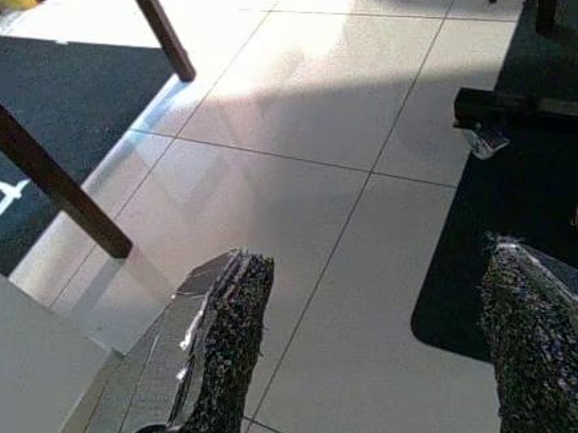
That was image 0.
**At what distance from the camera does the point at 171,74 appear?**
1452 mm

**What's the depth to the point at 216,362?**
79 mm

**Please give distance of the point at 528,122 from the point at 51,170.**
842 mm

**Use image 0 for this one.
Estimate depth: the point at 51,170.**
962 mm

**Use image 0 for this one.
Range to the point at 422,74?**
1190 mm

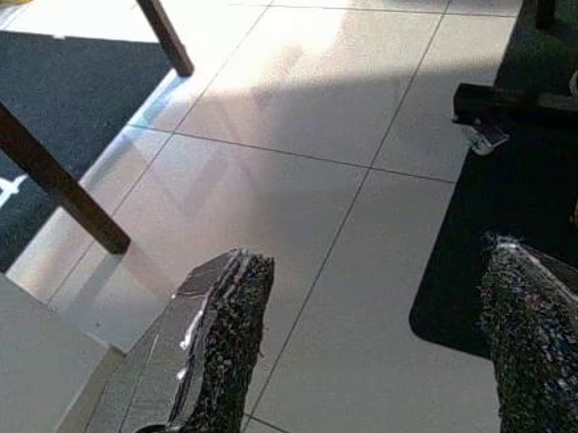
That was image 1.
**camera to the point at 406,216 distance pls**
982 mm

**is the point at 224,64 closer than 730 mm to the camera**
No

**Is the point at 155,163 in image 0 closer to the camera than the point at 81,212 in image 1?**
No

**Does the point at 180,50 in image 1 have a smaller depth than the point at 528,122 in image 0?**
No

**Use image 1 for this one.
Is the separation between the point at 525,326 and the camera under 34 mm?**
No

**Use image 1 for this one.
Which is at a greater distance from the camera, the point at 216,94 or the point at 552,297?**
The point at 216,94

